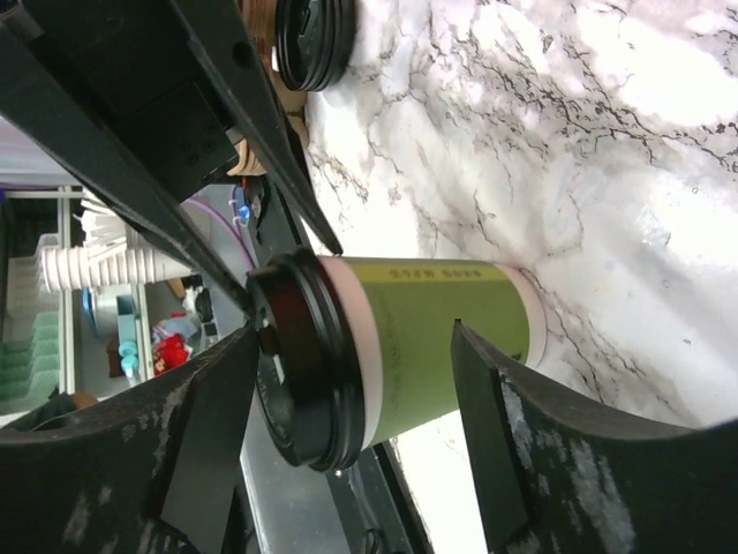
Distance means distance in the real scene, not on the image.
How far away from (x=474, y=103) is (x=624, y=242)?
0.11m

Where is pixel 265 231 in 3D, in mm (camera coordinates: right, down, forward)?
(-137, -62, 584)

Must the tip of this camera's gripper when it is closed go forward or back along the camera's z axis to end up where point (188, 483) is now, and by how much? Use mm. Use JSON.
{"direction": "back", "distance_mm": 57}

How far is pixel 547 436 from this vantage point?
0.228 feet

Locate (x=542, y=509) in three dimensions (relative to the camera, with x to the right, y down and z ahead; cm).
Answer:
(2.7, 3.7, 7.2)

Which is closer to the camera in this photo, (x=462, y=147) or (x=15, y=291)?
(x=462, y=147)

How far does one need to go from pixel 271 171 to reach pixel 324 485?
403mm

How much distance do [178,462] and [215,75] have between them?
0.14 meters

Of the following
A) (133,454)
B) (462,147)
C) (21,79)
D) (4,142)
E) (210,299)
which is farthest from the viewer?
(210,299)

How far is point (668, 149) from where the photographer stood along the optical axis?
0.16 m

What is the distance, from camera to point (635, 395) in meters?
0.17

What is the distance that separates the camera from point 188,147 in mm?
203

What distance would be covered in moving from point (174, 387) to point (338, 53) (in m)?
0.31

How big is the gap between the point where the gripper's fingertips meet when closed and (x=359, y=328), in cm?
0.9

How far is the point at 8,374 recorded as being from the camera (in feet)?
6.73

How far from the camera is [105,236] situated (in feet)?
2.80

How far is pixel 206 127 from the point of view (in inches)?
7.94

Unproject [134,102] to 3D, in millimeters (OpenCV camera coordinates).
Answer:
(-93, -69, 175)

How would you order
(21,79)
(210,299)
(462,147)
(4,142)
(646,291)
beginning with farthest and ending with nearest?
(210,299)
(4,142)
(462,147)
(646,291)
(21,79)

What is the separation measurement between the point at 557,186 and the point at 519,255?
0.04 meters

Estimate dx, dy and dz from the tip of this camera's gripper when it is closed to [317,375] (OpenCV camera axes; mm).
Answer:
(-12, 13, 5)

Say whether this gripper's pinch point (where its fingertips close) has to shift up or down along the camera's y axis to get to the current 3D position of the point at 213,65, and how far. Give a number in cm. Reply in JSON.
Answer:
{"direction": "up", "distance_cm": 9.6}

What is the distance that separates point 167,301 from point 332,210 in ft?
8.09

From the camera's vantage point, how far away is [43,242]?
2.53 metres

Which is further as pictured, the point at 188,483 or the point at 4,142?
the point at 4,142

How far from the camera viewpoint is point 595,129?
0.18 metres

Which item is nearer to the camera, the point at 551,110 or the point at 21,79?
the point at 21,79
